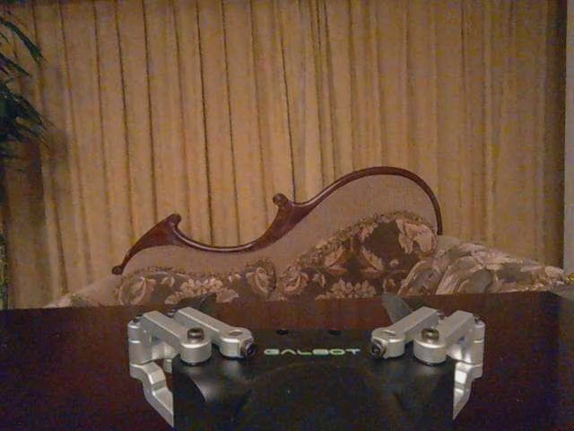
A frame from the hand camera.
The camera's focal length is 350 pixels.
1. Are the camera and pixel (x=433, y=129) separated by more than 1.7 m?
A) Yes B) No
A
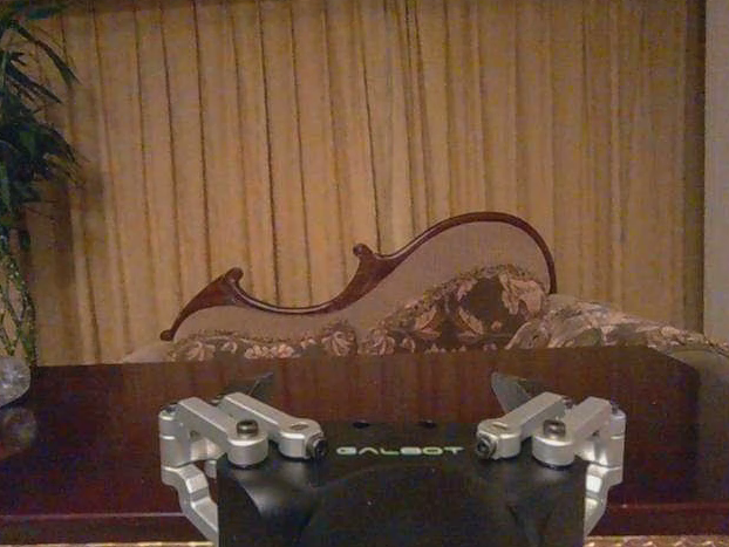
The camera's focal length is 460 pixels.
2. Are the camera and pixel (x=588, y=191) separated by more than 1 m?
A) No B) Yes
B
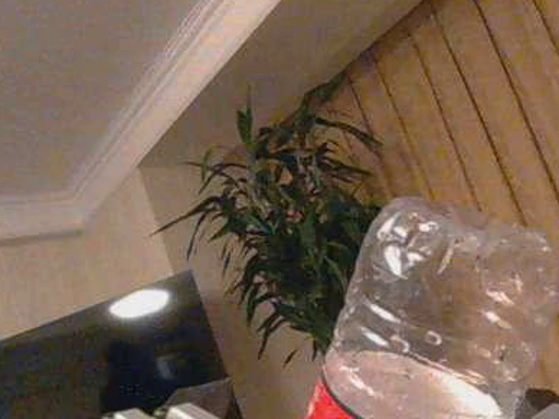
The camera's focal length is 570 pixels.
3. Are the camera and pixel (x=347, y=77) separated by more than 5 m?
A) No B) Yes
A
